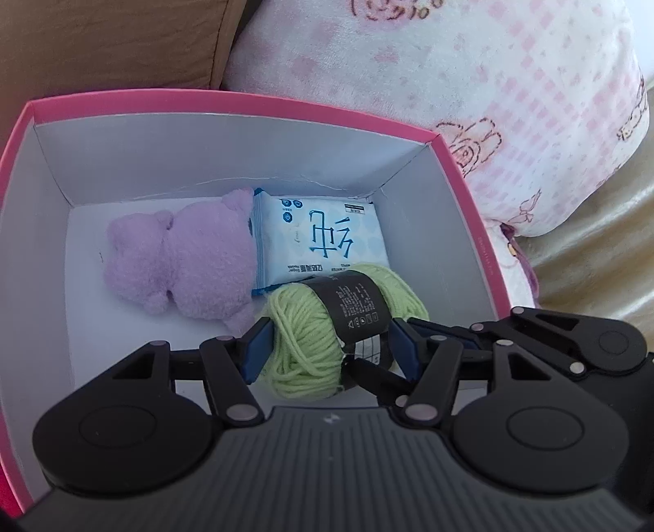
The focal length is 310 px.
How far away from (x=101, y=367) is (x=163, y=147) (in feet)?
0.476

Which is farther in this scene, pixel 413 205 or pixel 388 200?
pixel 388 200

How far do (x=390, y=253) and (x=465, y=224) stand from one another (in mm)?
82

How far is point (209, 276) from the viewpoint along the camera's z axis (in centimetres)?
17.2

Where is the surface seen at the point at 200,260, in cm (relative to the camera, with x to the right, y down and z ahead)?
(-7.7, 0.5, 17.0)

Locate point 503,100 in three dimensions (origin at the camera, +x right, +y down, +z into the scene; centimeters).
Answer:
(14.8, -13.0, 20.7)

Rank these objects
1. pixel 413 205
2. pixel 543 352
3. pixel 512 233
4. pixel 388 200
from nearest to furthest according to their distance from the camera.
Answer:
pixel 543 352 < pixel 413 205 < pixel 388 200 < pixel 512 233

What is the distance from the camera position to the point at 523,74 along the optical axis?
183mm

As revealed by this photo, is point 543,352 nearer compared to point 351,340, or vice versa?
point 543,352

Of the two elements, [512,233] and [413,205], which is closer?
[413,205]

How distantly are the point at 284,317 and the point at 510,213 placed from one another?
37.4 cm

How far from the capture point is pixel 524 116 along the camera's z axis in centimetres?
22.8

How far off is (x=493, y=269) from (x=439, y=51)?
155 millimetres

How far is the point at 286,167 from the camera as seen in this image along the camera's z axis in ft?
0.708

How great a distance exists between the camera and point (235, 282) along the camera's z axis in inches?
7.12

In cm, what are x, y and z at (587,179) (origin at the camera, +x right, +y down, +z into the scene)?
(41.2, -11.6, 34.7)

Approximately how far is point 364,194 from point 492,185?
0.520 ft

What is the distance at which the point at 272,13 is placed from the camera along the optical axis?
14.4 centimetres

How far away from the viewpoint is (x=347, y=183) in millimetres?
259

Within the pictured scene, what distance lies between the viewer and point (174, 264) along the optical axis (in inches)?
6.45

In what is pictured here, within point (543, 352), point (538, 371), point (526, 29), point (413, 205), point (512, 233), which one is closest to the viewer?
point (538, 371)

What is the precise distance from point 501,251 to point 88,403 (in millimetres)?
472

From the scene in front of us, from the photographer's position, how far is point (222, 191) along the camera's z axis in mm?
222
